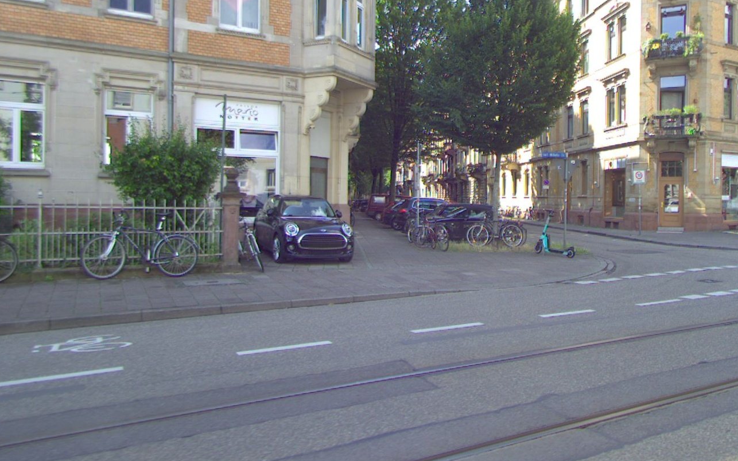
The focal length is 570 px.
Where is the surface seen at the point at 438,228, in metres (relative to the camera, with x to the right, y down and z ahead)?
(2.00, -0.06, 16.09)

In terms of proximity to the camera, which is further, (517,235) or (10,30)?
(517,235)

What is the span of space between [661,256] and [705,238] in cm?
842

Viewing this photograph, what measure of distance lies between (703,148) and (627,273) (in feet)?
61.7

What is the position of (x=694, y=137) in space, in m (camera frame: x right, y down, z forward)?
(15.80, -4.28, 25.96)

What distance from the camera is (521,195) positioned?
45.1 meters

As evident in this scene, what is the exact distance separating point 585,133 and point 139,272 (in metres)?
29.5

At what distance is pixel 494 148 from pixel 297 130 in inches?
238

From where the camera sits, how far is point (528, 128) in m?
16.4

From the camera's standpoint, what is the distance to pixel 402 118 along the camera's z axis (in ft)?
125

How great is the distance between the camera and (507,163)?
153 ft

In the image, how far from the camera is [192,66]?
52.1 feet

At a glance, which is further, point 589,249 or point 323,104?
point 323,104

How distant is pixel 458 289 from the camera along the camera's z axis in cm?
937

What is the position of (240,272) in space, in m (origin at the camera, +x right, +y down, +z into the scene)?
(-2.28, 0.71, 10.42)

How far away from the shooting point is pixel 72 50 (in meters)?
14.8

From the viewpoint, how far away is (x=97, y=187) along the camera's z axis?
15.2 meters

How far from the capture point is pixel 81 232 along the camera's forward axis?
1009cm

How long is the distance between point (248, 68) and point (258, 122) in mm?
1523

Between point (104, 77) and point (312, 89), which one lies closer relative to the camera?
point (104, 77)

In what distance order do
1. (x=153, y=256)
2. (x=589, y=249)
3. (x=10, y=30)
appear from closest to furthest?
(x=153, y=256), (x=10, y=30), (x=589, y=249)

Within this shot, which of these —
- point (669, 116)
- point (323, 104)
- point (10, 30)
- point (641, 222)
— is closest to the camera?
point (10, 30)

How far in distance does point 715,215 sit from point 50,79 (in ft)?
90.4
